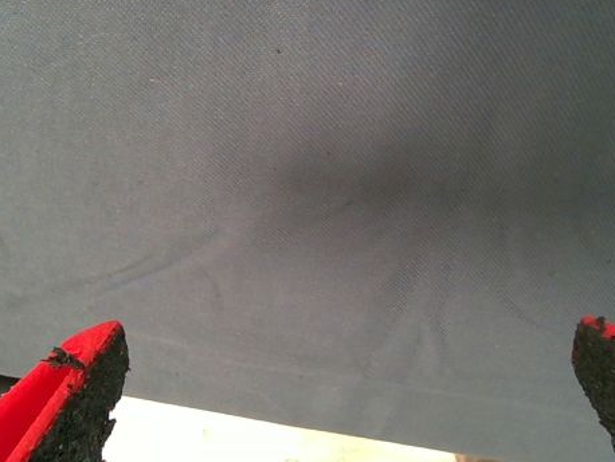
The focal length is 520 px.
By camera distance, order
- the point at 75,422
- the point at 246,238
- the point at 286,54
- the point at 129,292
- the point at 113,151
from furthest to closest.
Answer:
the point at 129,292 > the point at 246,238 > the point at 113,151 > the point at 286,54 > the point at 75,422

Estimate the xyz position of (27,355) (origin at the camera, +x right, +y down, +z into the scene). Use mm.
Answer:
(-124, 55, 230)

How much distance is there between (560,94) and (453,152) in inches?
1.28

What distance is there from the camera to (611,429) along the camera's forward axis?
0.090 meters

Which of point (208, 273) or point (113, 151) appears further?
point (208, 273)

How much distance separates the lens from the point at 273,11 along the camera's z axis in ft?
0.420

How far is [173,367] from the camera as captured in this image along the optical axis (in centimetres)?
23.0

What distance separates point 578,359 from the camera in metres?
0.098

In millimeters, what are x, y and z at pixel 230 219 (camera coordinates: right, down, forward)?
(-26, -4, 174)

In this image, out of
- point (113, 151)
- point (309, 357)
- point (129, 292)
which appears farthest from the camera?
point (309, 357)

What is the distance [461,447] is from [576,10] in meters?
0.211

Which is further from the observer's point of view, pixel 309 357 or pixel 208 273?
pixel 309 357

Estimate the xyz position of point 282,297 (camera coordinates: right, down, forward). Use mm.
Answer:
(-9, 25, 197)

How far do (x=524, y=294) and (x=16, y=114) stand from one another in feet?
0.591

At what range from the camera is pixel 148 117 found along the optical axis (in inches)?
5.90

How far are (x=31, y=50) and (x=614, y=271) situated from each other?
0.649 feet

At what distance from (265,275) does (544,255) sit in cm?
9.8

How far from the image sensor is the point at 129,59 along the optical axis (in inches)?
5.45

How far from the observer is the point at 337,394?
9.30 inches

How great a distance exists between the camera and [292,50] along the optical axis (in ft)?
0.441

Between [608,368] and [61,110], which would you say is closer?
[608,368]

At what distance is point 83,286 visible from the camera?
19.9 centimetres

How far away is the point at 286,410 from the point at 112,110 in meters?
0.161
